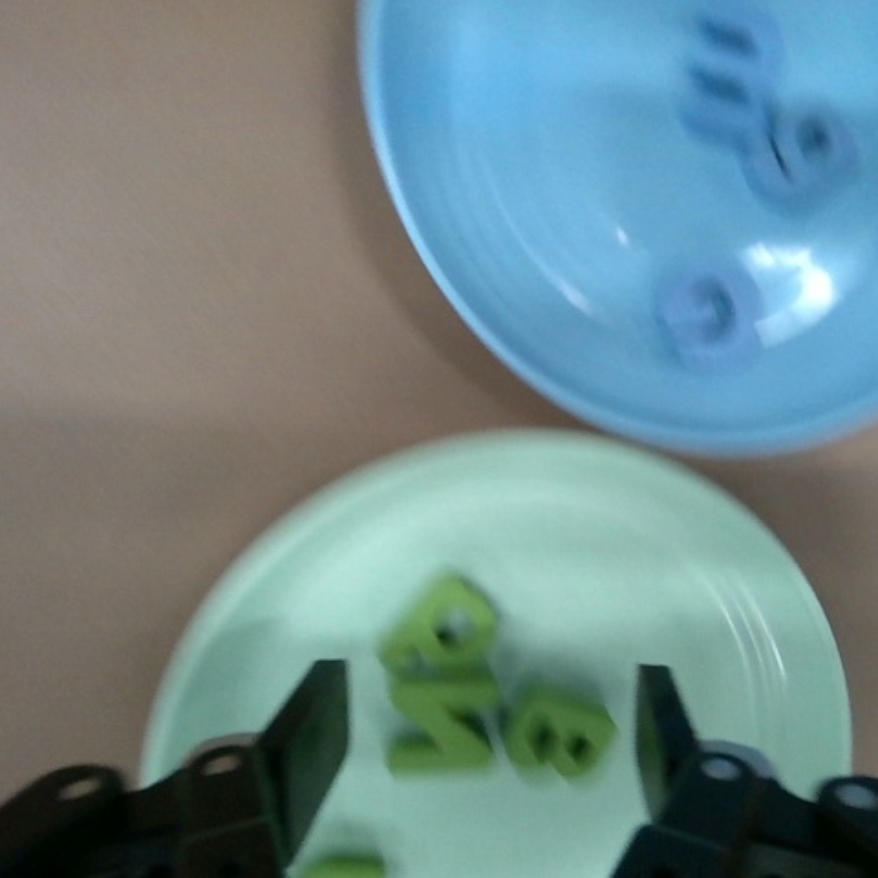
| sideways and up-down end effector shift to the green plate at pixel (x=677, y=547) (inches; use signs: + is right and up) | [2, 1] |
| the green plate at pixel (x=677, y=547) forward distance from tips along the gripper's pointing direction (inches) | 2 |
